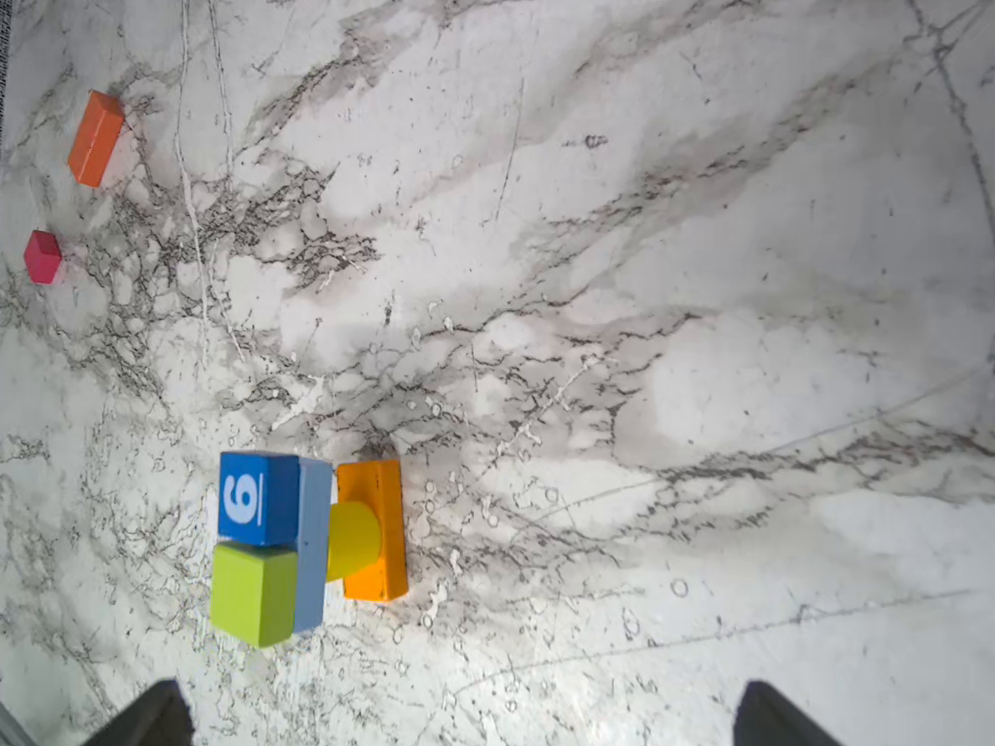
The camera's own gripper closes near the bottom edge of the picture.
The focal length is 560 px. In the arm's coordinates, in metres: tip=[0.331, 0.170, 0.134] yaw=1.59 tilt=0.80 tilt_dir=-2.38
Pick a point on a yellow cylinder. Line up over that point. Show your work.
Yellow cylinder: pixel (356, 532)
Where the gripper would land: (656, 579)
Gap right in the image ~ -0.117 m
Gap up in the image ~ 0.009 m
Image right, in the arm's axes = (cos(yaw), sin(yaw)) = (cos(1.59), sin(1.59)) = (-0.019, 1.000)
Image up, in the arm's axes = (-sin(yaw), cos(yaw)) = (-1.000, -0.019)
Move = gap right * image right + gap up * image up = -0.117 * (-0.019, 1.000) + 0.009 * (-1.000, -0.019) = (-0.007, -0.117) m
Target = tip + move = (0.331, 0.170) + (-0.007, -0.117) = (0.324, 0.053) m
Length of the move = sqrt((-0.007)**2 + (-0.117)**2) = 0.117 m
Already lined up (within 0.02 m)? 0.117 >= 0.02, so no
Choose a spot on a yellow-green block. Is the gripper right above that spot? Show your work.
Yellow-green block: pixel (255, 573)
Where the gripper would land: (656, 579)
Gap right in the image ~ -0.119 m
Gap up in the image ~ 0.001 m
Image right, in the arm's axes = (cos(yaw), sin(yaw)) = (cos(1.59), sin(1.59)) = (-0.019, 1.000)
Image up, in the arm's axes = (-sin(yaw), cos(yaw)) = (-1.000, -0.019)
Move = gap right * image right + gap up * image up = -0.119 * (-0.019, 1.000) + 0.001 * (-1.000, -0.019) = (0.001, -0.119) m
Target = tip + move = (0.331, 0.170) + (0.001, -0.119) = (0.332, 0.051) m
Length of the move = sqrt(0.001**2 + (-0.119)**2) = 0.119 m
Lined up (within 0.02 m)? 0.119 >= 0.02, so no
